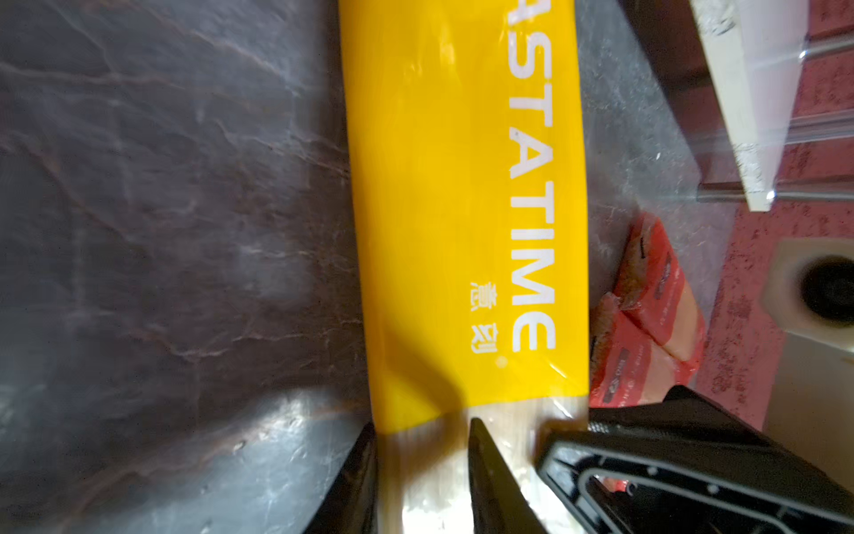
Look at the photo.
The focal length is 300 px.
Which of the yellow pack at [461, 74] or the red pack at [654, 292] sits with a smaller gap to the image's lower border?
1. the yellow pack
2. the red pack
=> 2
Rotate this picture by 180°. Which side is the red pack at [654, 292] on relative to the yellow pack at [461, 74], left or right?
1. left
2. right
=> 1
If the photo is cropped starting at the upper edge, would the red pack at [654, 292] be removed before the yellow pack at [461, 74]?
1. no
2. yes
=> 1
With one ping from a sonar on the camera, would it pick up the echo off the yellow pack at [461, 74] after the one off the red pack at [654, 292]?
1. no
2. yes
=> 1
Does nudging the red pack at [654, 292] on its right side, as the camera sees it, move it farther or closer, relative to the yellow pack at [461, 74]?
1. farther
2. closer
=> 2
